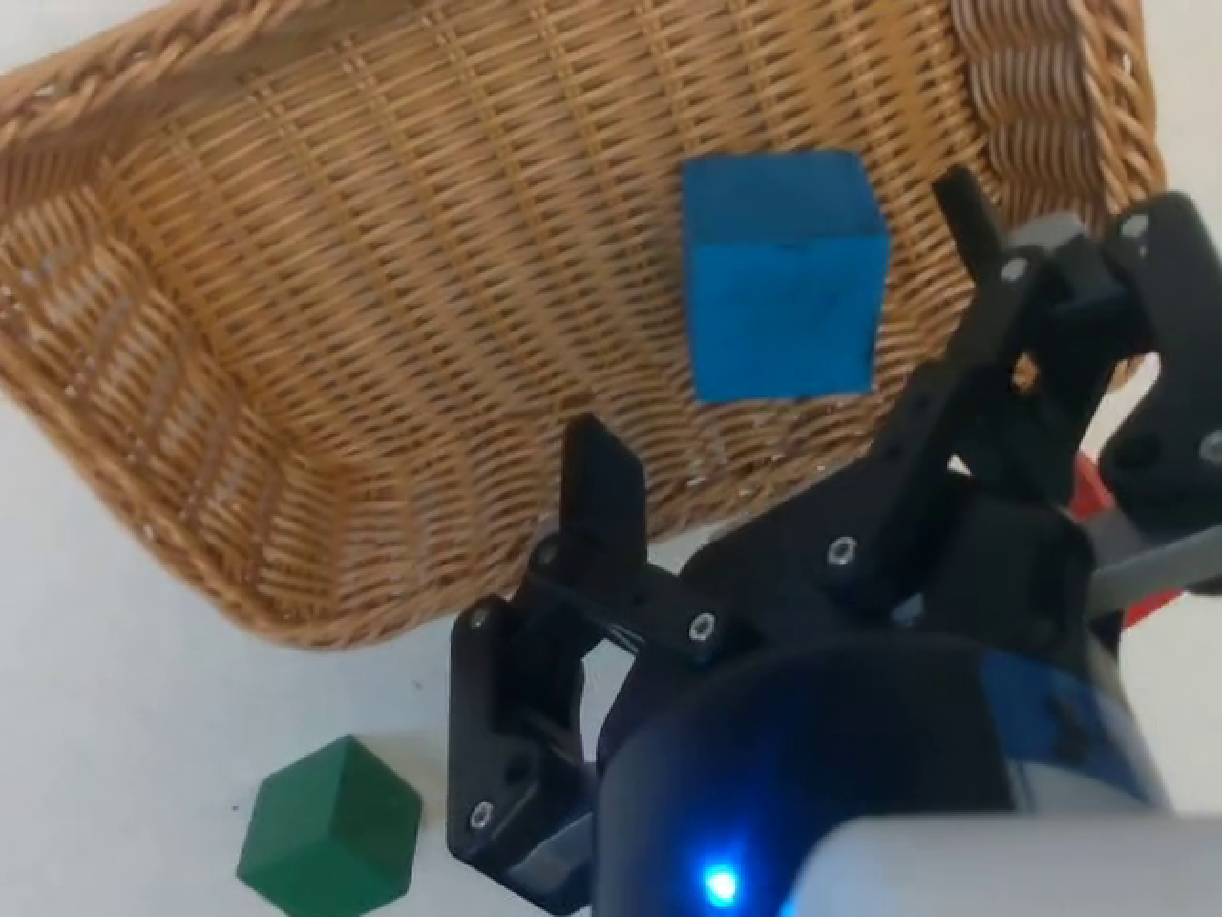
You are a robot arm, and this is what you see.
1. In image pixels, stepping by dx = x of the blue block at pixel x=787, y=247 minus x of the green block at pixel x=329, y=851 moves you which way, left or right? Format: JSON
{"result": "right"}
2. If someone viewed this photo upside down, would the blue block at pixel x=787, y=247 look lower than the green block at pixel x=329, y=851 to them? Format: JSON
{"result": "yes"}
